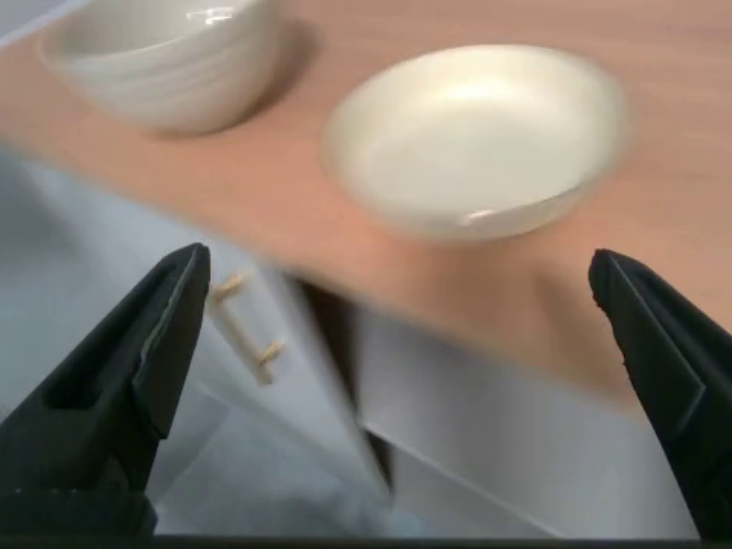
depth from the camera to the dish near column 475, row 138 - 27.2 cm
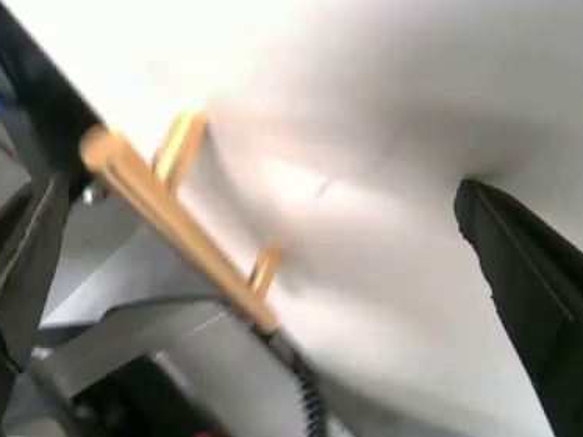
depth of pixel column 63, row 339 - 63.3 cm
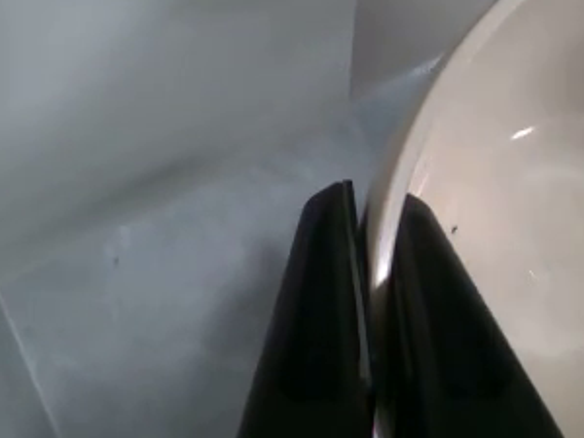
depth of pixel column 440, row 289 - 8.7 cm
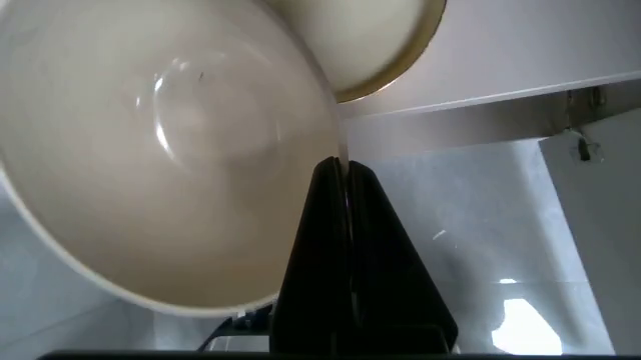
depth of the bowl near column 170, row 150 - 18.8 cm
